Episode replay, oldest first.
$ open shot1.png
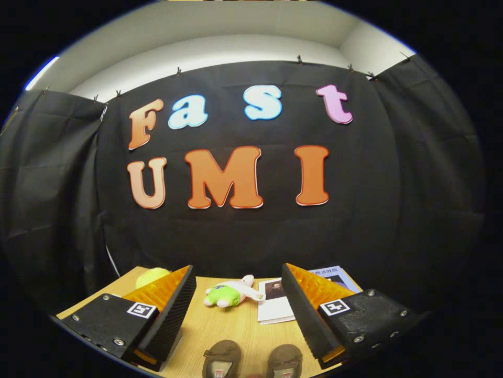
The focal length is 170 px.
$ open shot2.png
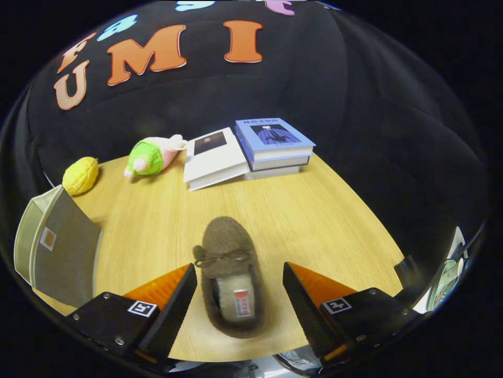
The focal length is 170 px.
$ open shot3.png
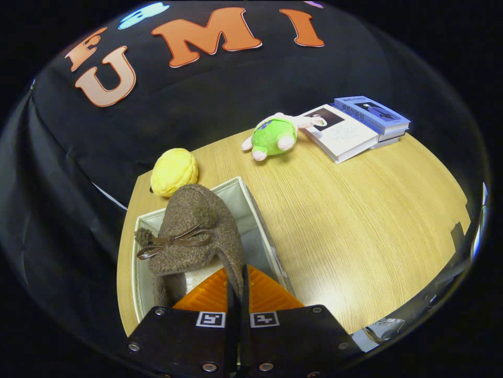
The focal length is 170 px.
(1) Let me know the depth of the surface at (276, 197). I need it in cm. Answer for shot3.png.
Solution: Roughly 40.1 cm from the viewpoint.
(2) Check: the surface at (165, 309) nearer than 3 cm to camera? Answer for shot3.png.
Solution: no
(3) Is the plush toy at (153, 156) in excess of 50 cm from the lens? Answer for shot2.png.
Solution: no
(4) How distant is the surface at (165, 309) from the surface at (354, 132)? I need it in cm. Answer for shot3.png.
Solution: roughly 56.3 cm
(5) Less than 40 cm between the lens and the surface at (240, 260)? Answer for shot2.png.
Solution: yes
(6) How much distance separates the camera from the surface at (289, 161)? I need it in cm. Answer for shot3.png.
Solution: 47.6 cm from the camera.
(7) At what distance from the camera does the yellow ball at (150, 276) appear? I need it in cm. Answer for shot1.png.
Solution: Around 50.8 cm.
